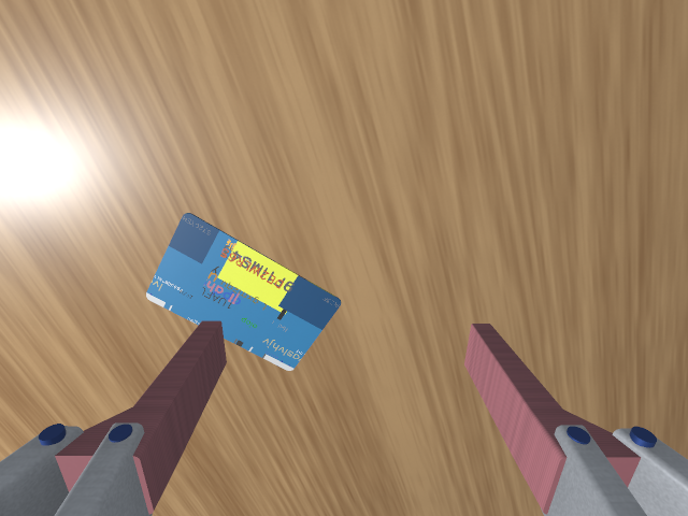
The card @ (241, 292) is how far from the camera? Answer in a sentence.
The camera is 6.8 inches from the card @ (241, 292).
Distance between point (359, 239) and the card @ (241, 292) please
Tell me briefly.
Roughly 2.6 inches in a straight line.
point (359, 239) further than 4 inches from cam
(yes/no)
Yes.
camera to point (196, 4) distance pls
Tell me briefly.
Maybe 5.0 inches.
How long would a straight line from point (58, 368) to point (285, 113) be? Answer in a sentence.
It comes to 7.5 inches.
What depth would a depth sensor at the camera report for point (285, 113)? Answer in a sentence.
It's roughly 5.5 inches from the lens.
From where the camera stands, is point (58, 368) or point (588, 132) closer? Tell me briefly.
Looks like point (588, 132).
